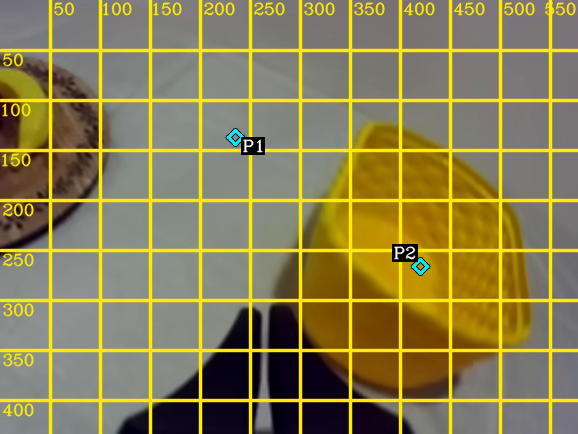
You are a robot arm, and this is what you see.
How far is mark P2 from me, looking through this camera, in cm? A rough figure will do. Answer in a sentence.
The distance between the lens and mark P2 is 45 cm.
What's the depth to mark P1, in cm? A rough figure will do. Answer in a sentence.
The picture puts mark P1 at a depth of 50 cm.
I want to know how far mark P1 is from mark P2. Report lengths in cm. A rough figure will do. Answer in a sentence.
A string stretched from mark P1 to mark P2 would measure 24 cm.
